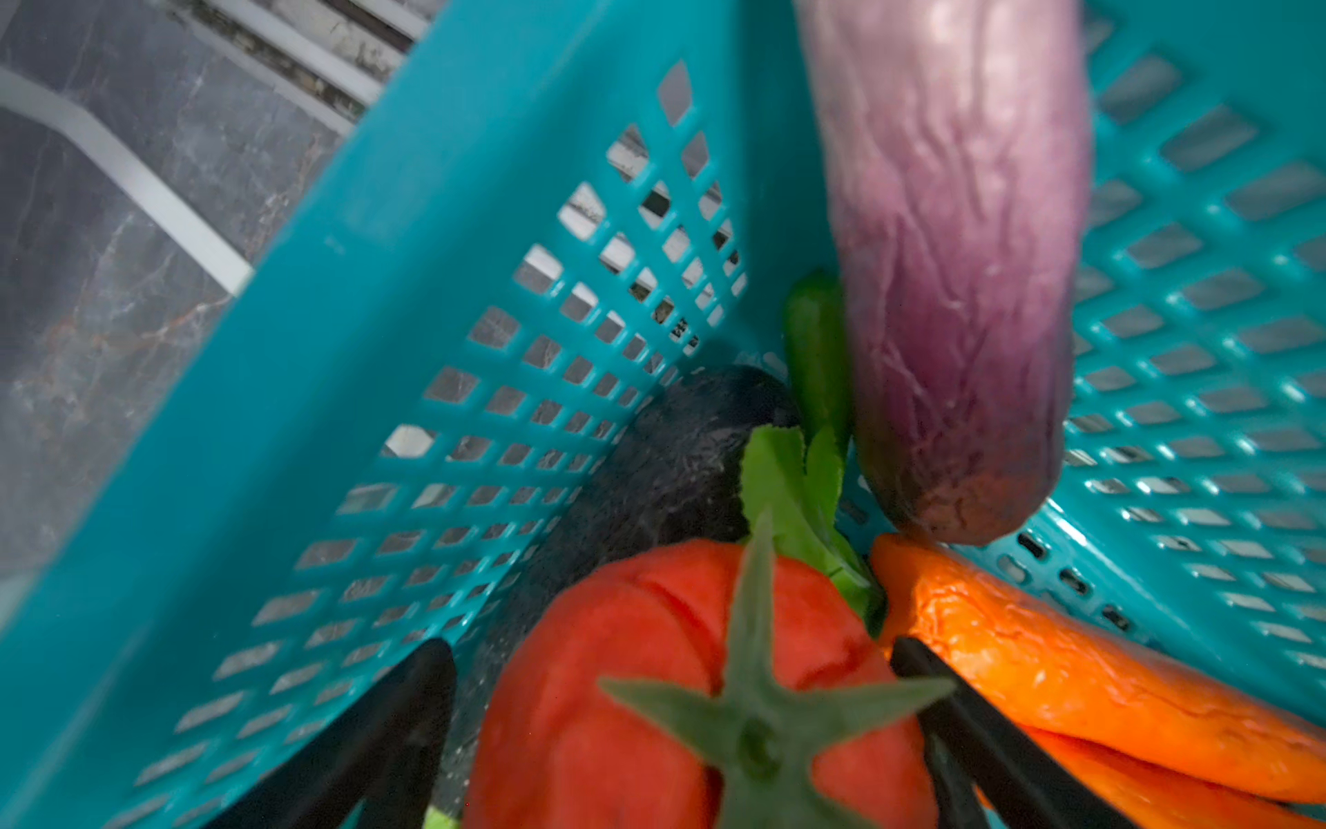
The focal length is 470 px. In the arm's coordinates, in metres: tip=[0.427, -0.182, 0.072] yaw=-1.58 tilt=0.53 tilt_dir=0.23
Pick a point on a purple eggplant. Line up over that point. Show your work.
Purple eggplant: at (954, 287)
Where the gripper would land: (664, 665)
Offset right in the picture ≈ 0.042 m
Offset up in the picture ≈ 0.063 m
Picture right, in the arm's axes = (cos(yaw), sin(yaw)) = (cos(-1.58), sin(-1.58)) = (-0.009, -1.000)
Picture up, in the arm's axes = (-sin(yaw), cos(yaw)) = (1.000, -0.009)
Move = offset right * picture right + offset up * picture up = 0.042 * (-0.009, -1.000) + 0.063 * (1.000, -0.009) = (0.063, -0.043) m
Goal = tip + move = (0.427, -0.182) + (0.063, -0.043) = (0.490, -0.225) m
Distance to move = sqrt(0.063^2 + (-0.043)^2) = 0.076 m
Lined up to begin with (within 0.02 m)? 0.076 >= 0.02, so no
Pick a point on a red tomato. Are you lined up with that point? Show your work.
Red tomato: at (610, 646)
Where the gripper would land: (664, 665)
Offset right in the picture ≈ -0.005 m
Offset up in the picture ≈ 0.015 m
Picture right, in the arm's axes = (cos(yaw), sin(yaw)) = (cos(-1.58), sin(-1.58)) = (-0.009, -1.000)
Picture up, in the arm's axes = (-sin(yaw), cos(yaw)) = (1.000, -0.009)
Move = offset right * picture right + offset up * picture up = -0.005 * (-0.009, -1.000) + 0.015 * (1.000, -0.009) = (0.015, 0.005) m
Goal = tip + move = (0.427, -0.182) + (0.015, 0.005) = (0.442, -0.177) m
Distance to move = sqrt(0.015^2 + 0.005^2) = 0.016 m
Lined up (within 0.02 m)? 0.016 < 0.02, so yes
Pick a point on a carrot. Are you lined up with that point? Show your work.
Carrot: at (1040, 646)
Where the gripper would land: (664, 665)
Offset right in the picture ≈ 0.085 m
Offset up in the picture ≈ -0.003 m
Picture right, in the arm's axes = (cos(yaw), sin(yaw)) = (cos(-1.58), sin(-1.58)) = (-0.009, -1.000)
Picture up, in the arm's axes = (-sin(yaw), cos(yaw)) = (1.000, -0.009)
Move = offset right * picture right + offset up * picture up = 0.085 * (-0.009, -1.000) + (-0.003) * (1.000, -0.009) = (-0.004, -0.085) m
Goal = tip + move = (0.427, -0.182) + (-0.004, -0.085) = (0.423, -0.267) m
Distance to move = sqrt((-0.004)^2 + (-0.085)^2) = 0.085 m
Lined up (within 0.02 m)? 0.085 >= 0.02, so no
